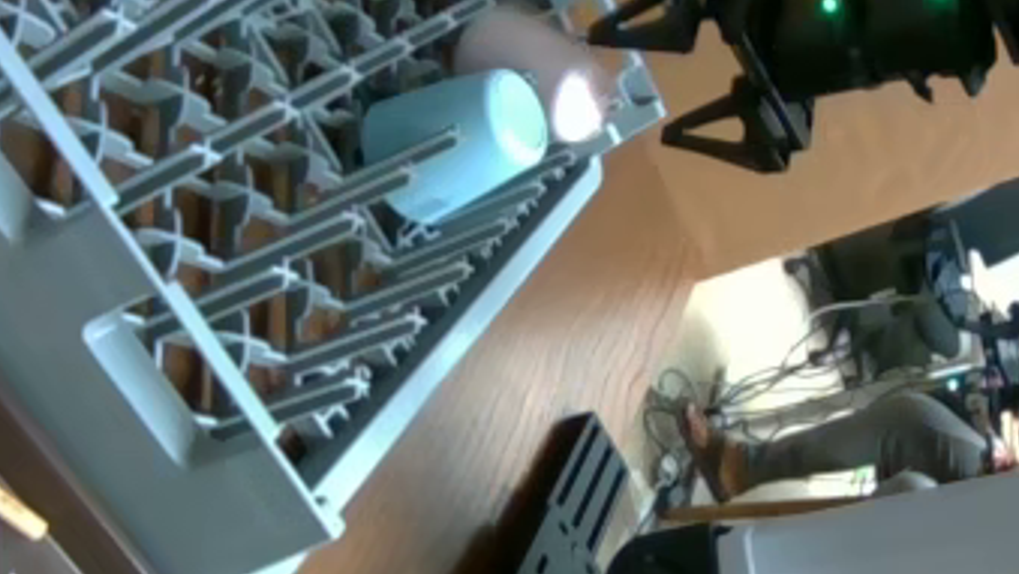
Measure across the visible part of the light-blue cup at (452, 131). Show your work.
True size ~ 6.4 cm
Edges: (428, 88), (486, 189)
Apparent size = sqrt((486 - 428)**2 + (189 - 88)**2) = 116 px
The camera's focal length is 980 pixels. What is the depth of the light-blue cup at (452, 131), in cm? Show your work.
Depth = focal length * true size / apparent size = 980 * 6.4 / 116 = 54.1 cm
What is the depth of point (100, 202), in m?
0.31
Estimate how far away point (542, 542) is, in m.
0.60
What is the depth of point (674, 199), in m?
1.00
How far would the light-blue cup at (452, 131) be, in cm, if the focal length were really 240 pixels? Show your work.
Depth = focal length * true size / apparent size = 240 * 6.4 / 116 = 13.2 cm
